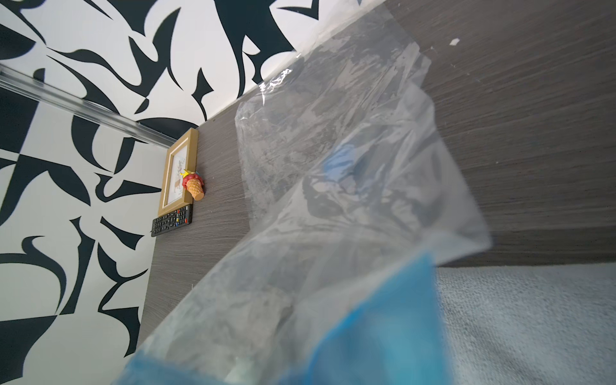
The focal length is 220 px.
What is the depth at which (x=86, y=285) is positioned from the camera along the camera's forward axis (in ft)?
1.777

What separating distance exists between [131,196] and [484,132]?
2.589 ft

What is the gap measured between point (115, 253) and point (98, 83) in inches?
16.09

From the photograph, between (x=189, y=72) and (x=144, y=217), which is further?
(x=144, y=217)

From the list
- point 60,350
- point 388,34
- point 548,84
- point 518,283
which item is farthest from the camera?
point 60,350

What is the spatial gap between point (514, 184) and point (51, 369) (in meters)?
0.875

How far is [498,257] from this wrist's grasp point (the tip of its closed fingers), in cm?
16.8

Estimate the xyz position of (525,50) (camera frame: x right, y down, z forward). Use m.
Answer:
(0.193, -0.113, 0.181)

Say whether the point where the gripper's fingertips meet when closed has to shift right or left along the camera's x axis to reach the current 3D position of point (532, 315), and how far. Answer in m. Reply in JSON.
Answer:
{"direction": "right", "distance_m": 0.135}

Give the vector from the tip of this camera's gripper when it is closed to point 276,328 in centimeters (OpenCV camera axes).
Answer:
(-2.7, 11.3, 18.7)

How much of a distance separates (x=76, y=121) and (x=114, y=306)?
46.6 centimetres

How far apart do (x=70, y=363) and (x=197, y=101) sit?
0.660 m

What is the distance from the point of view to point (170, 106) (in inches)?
22.77

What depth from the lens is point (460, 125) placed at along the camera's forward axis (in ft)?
0.653

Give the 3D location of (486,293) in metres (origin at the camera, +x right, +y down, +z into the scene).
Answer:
(0.123, 0.060, 0.139)

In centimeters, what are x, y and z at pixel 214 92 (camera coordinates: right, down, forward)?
(-19.9, -22.9, 52.2)

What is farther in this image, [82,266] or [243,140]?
[82,266]

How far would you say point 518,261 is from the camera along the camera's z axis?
15.6 cm

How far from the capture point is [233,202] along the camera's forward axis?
408 mm

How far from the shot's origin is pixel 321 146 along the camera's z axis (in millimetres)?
293

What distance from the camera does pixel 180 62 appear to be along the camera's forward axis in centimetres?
44.7

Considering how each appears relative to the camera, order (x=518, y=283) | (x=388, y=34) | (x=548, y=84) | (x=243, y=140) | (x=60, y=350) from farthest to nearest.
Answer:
1. (x=60, y=350)
2. (x=243, y=140)
3. (x=388, y=34)
4. (x=548, y=84)
5. (x=518, y=283)

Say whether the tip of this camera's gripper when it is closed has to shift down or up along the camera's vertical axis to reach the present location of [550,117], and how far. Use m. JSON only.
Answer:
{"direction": "up", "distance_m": 0.105}

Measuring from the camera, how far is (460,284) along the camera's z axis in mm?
152

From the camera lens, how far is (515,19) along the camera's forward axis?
190 mm

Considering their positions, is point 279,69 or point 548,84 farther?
point 279,69

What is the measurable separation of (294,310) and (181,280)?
0.325 meters
